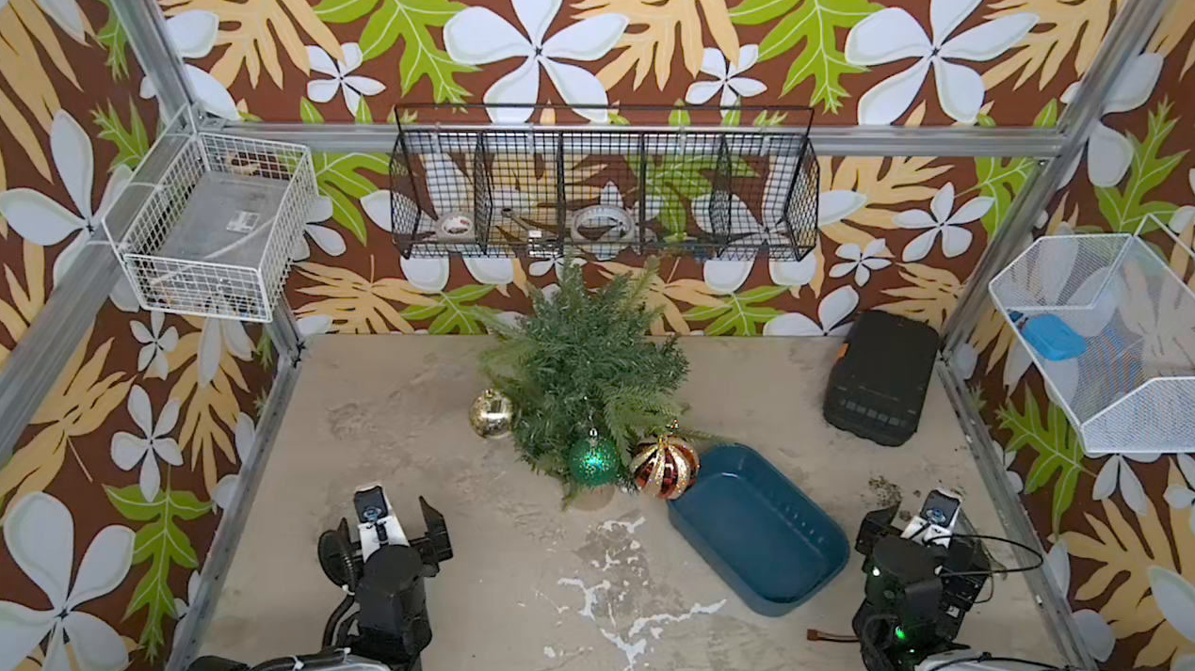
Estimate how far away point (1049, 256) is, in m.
1.027
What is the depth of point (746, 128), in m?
0.950
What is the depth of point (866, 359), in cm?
115.9
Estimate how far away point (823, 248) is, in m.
1.126
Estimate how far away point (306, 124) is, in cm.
95.3
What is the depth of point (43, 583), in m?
0.696
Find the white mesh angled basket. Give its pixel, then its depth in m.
(1170, 358), 0.795 m
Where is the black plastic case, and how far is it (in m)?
(880, 371), 1.150 m
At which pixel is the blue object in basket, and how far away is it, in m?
(1052, 336), 0.877 m
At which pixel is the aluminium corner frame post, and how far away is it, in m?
(69, 295), 0.707 m
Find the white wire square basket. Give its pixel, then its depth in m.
(217, 224), 0.875 m
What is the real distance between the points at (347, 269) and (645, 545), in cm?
66.5
